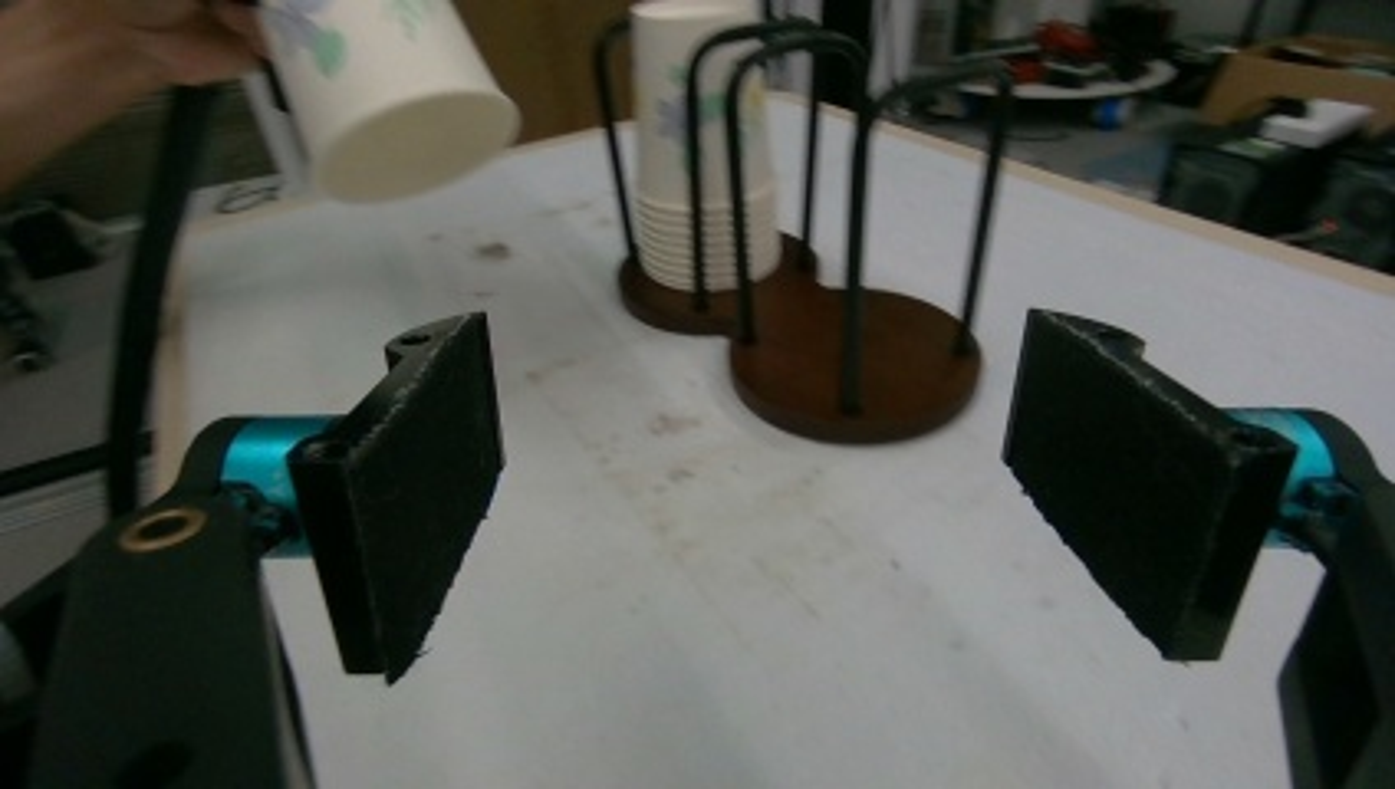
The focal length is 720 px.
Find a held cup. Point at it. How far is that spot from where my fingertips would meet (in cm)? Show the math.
Where the fingertips would meet: pixel (753, 435), depth ≈ 11.2 cm
Held cup: pixel (386, 80), depth ≈ 20.2 cm
Forward = object depth − fingertip depth = 20.2 − 11.2 = 9.0 cm
Right of the fingertips ≈ -9.7 cm
Down from the fingertips ≈ -9.6 cm
Straight-line distance = √(forward² + right² + down²) = √(9.0² + (-9.7)² + (-9.6)²) = 16.3 cm
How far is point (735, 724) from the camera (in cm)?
18.9
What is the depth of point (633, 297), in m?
0.357
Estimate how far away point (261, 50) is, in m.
0.279
